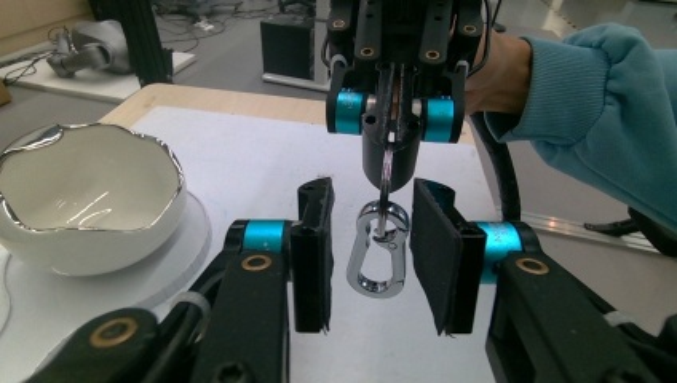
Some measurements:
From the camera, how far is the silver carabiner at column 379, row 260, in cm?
~34.4 cm
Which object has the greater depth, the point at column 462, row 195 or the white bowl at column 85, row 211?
the point at column 462, row 195
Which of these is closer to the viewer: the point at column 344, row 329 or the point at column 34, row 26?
the point at column 344, row 329
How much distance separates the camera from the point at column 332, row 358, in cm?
~27.0 cm
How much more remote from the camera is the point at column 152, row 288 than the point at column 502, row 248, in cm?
~21.3 cm
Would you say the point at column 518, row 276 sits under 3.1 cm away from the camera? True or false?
false
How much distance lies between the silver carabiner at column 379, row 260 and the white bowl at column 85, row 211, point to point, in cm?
~27.9 cm
